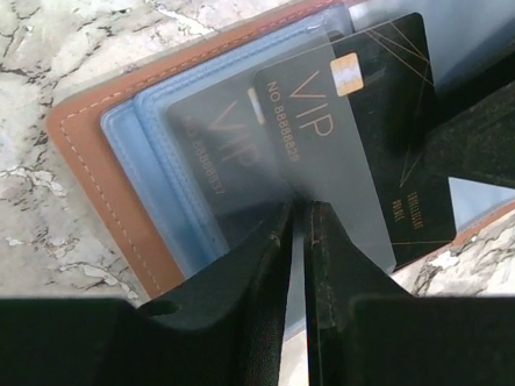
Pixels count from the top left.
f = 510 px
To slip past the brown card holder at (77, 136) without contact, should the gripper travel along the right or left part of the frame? right
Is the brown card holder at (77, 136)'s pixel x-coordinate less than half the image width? yes
